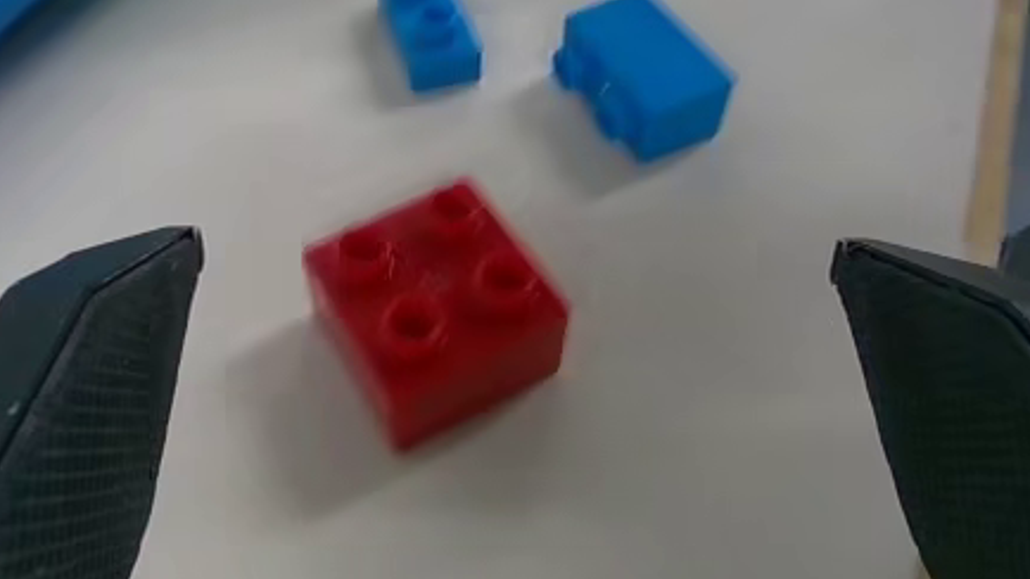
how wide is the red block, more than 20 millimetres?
Yes.
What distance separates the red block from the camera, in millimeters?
140
